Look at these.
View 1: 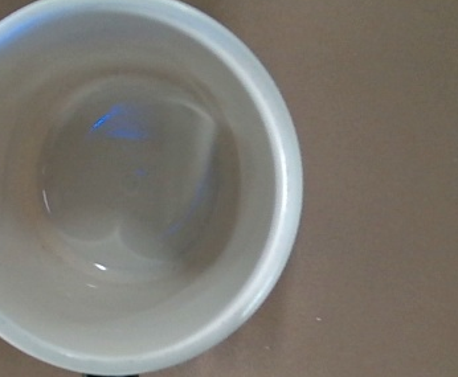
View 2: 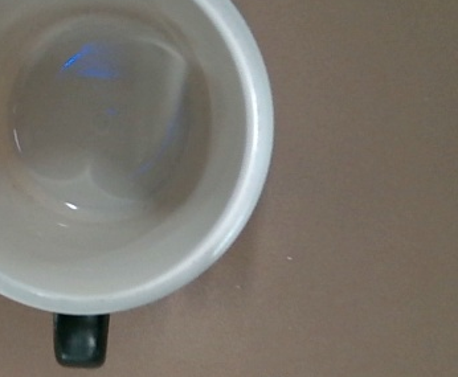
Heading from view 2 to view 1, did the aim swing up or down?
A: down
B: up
B: up
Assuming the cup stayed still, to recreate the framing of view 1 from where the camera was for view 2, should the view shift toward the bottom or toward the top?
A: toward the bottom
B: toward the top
B: toward the top
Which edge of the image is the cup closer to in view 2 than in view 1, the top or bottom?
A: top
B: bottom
A: top
